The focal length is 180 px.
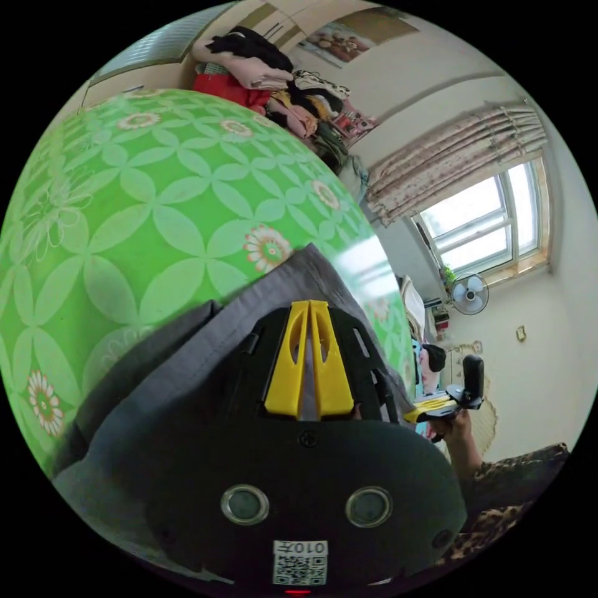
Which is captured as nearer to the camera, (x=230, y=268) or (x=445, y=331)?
(x=230, y=268)

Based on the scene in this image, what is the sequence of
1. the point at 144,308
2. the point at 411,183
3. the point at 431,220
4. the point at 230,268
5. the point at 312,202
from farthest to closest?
the point at 431,220, the point at 411,183, the point at 312,202, the point at 230,268, the point at 144,308

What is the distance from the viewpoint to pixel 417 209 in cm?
125.6

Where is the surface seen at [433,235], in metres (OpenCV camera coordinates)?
(1.772, -0.929, 1.826)

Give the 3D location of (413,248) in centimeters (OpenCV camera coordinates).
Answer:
(131.5, -66.2, 174.2)

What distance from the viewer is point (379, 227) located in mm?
1642

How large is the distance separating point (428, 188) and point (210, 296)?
5.772 feet

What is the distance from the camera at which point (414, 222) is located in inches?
59.52

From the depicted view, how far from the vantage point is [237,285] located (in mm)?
149

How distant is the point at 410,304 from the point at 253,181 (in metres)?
1.075

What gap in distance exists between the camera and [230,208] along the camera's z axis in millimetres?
163

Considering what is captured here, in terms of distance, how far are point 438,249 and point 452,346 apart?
1.445m

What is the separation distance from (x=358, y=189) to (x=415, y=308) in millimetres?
999

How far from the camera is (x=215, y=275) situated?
0.452ft

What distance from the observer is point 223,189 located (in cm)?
16.2

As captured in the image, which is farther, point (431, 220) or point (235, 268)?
point (431, 220)

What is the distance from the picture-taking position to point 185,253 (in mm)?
124

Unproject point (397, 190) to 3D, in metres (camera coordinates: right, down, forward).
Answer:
(0.763, -0.903, 1.091)

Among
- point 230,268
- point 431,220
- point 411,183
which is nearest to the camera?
point 230,268

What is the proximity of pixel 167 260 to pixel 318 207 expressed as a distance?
255 millimetres

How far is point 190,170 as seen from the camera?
138mm

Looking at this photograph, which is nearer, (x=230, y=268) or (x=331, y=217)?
(x=230, y=268)

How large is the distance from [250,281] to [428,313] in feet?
9.168
